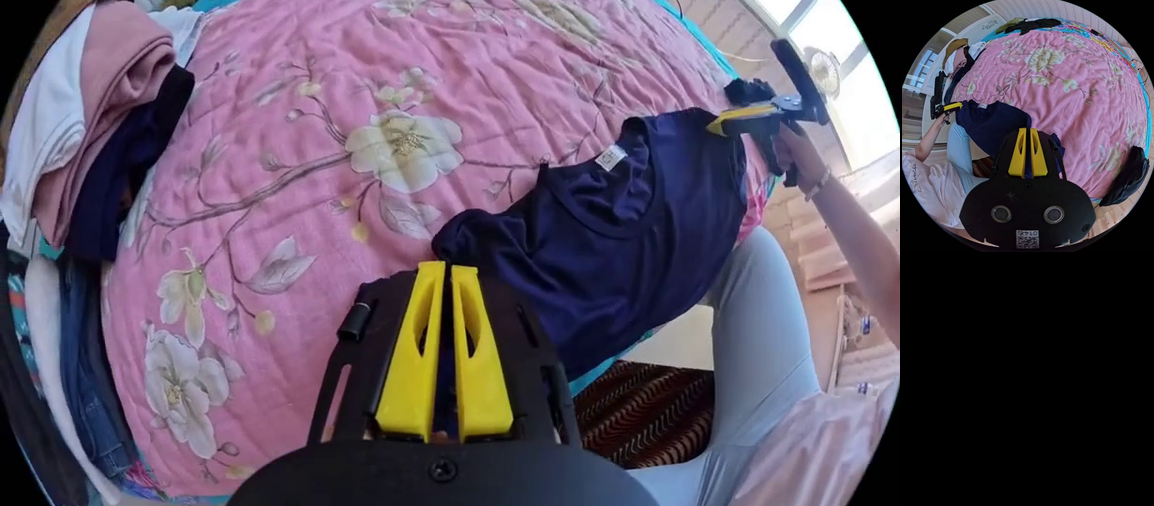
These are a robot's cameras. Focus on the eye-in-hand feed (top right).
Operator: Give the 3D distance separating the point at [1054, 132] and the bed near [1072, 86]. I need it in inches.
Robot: 5.5 inches.
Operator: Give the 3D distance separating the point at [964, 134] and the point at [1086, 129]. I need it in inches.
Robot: 25.8 inches.
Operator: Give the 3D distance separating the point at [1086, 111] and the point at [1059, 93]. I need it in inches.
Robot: 3.4 inches.
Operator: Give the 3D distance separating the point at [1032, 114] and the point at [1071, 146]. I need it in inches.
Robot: 5.2 inches.
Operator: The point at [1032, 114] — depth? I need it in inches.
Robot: 7.9 inches.
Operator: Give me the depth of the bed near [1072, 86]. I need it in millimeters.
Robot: 163 millimeters.
